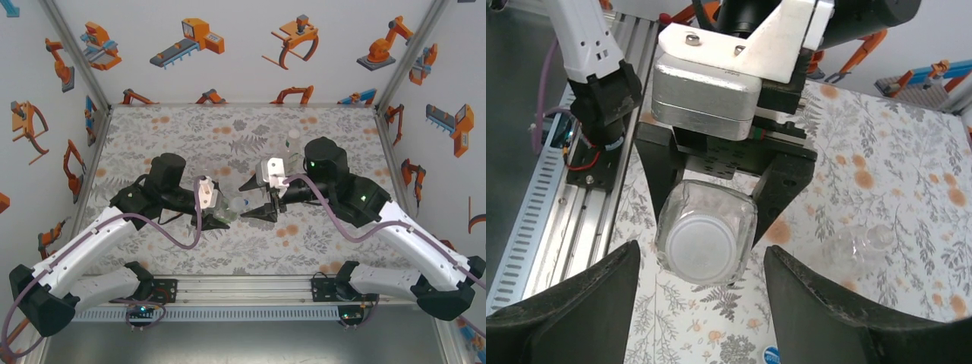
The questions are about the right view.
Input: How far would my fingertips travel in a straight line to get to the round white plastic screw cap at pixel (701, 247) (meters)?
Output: From the end effector fingertips to the round white plastic screw cap at pixel (701, 247) it is 0.004 meters.
